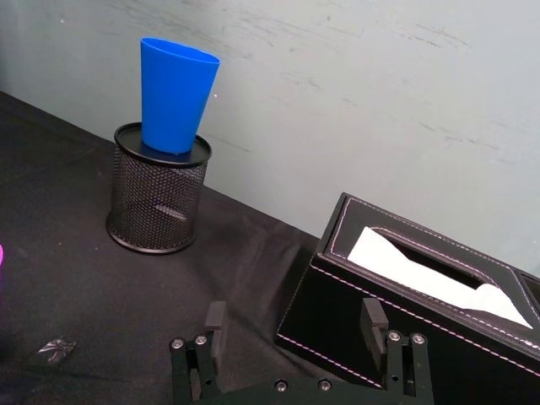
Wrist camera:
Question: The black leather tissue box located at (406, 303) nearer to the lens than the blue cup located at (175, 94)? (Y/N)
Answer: Y

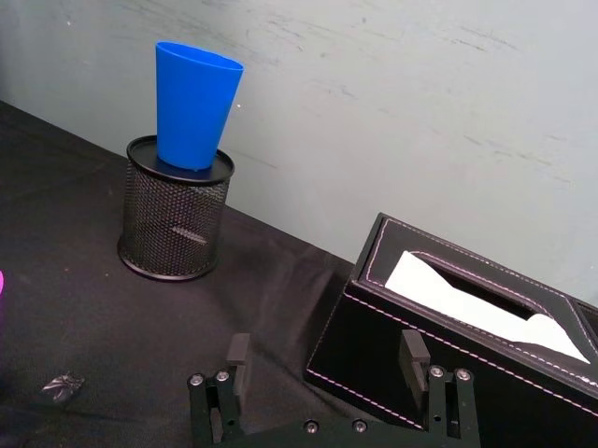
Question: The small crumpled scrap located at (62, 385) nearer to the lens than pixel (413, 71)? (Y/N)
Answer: Y

